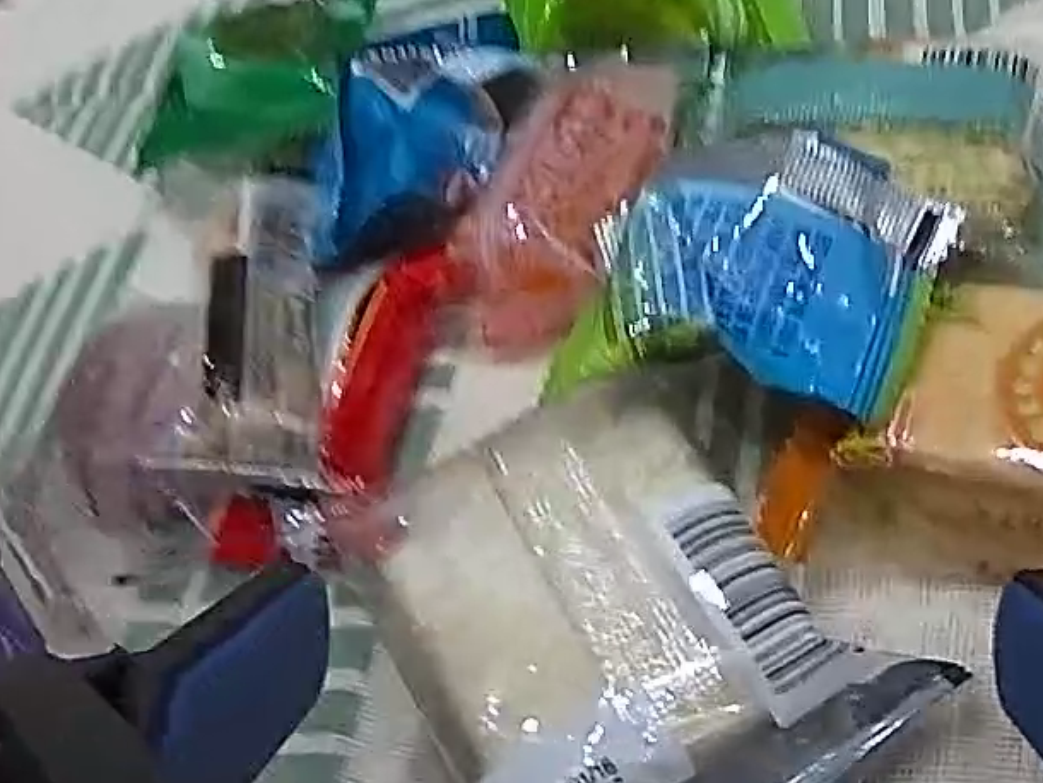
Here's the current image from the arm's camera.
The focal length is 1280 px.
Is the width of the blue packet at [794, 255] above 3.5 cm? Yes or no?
Yes

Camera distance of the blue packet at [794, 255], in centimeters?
17.3 cm

